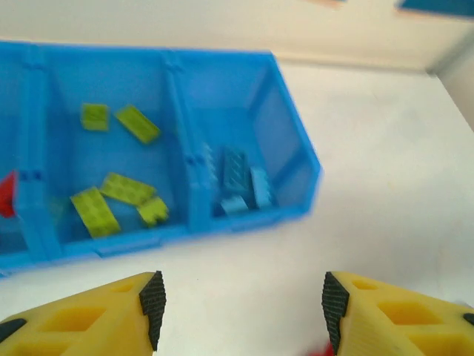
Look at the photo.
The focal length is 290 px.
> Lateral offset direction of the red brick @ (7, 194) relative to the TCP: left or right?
left
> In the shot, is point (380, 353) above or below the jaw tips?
below
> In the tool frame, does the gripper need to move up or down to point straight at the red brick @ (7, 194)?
down
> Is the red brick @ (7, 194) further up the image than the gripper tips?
yes
